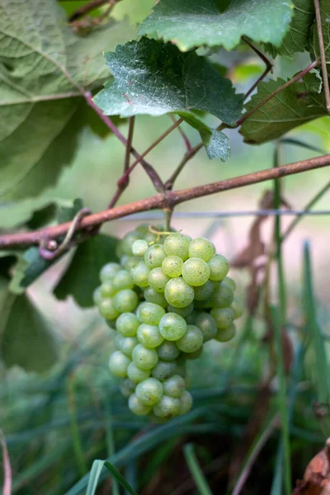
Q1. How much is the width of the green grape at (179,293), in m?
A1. approx. 0.013m

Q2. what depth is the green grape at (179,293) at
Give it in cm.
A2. approx. 33.1cm

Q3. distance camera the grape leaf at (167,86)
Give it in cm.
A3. approx. 34.9cm

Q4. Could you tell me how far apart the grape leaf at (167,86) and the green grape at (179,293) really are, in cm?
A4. approx. 10.7cm

